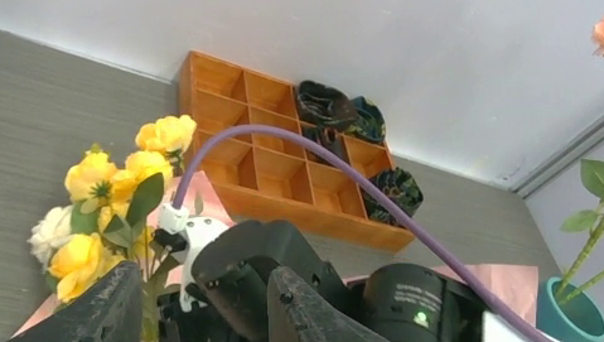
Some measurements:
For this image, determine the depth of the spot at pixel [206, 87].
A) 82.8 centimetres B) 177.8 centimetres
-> A
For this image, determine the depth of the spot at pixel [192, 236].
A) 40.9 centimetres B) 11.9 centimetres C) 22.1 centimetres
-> A
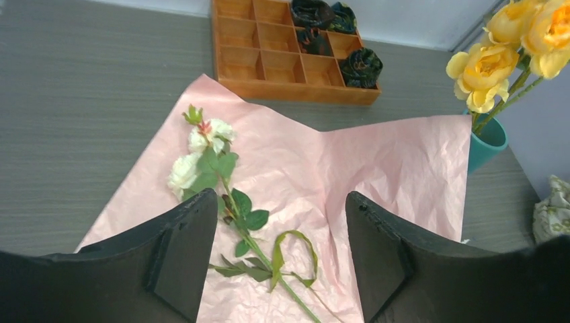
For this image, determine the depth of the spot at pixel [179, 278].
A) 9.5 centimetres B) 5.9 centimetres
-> A
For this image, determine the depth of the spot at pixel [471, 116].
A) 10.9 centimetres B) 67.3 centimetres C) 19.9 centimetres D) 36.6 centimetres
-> D
